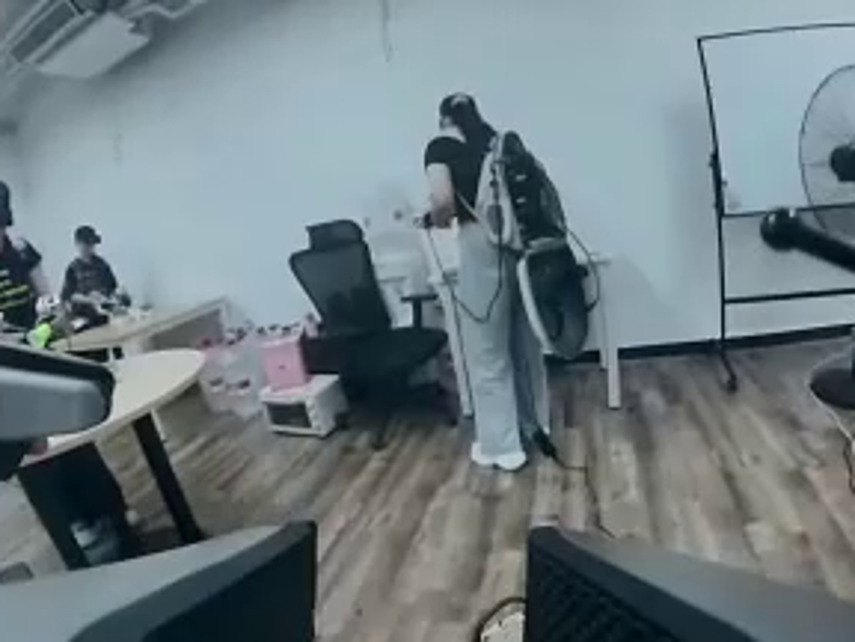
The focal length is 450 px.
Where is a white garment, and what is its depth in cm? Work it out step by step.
Pixel: (503, 349)
Endpoints: (483, 230), (517, 453)
Size in the image = √((517 - 483)² + (453 - 230)²) = 226 px
Actual size ≈ 91.0 cm
Distance = focal length · actual size / size in the image = 450 · 91.0 / 226 = 181.2 cm
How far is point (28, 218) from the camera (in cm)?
386.9
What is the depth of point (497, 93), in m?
2.362
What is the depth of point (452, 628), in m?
1.063
